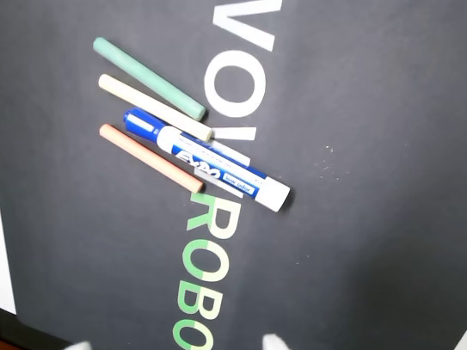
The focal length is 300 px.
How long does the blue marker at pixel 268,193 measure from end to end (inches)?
Around 4.6 in, longest side.

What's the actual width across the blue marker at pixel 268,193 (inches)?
Something like 0.7 in.

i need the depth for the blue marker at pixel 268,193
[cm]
That's 19.0 cm.

